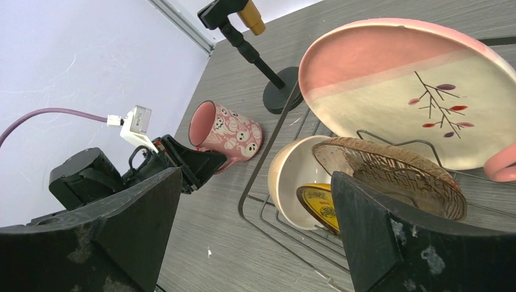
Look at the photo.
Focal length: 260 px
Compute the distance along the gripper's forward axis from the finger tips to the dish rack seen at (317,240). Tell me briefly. Roughly 0.052 m ahead of the tips.
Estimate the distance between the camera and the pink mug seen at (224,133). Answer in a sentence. The camera is 0.457 m from the pink mug seen at (224,133).
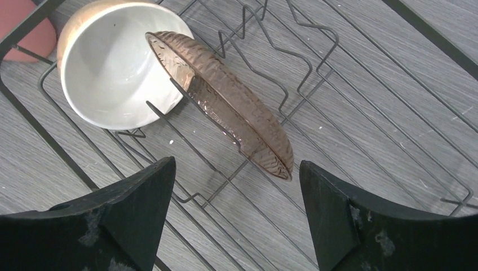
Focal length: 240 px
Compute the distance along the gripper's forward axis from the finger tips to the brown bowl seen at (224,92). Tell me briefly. Roughly 0.023 m ahead of the tips.
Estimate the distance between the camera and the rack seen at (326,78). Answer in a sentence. The camera is 0.262 m from the rack seen at (326,78).
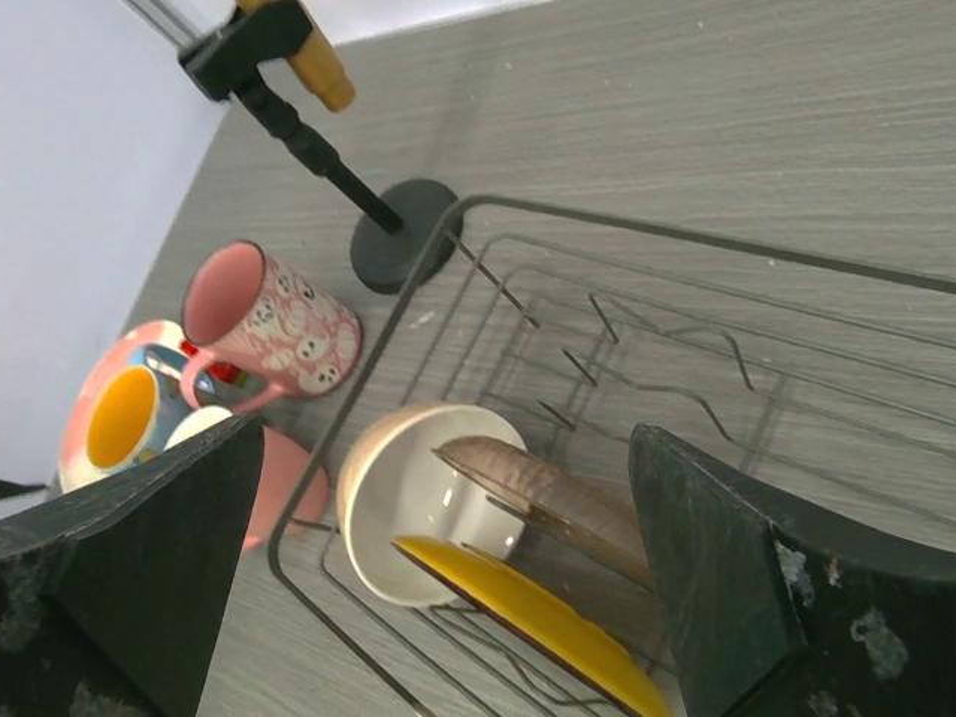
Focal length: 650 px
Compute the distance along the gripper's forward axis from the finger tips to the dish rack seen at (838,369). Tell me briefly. Roughly 0.140 m ahead of the tips.
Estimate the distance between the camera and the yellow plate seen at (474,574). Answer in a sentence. The camera is 0.250 m from the yellow plate seen at (474,574).
